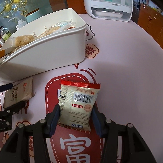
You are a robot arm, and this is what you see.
Looking at the tabletop near x=131, y=65 and the red-topped snack packet near x=78, y=104, the one further back is the tabletop.
The physical width of the red-topped snack packet near x=78, y=104 comes out to 5.2 cm.
Measured point to point, the tabletop near x=131, y=65 and the red-topped snack packet near x=78, y=104 are 15.7 cm apart.
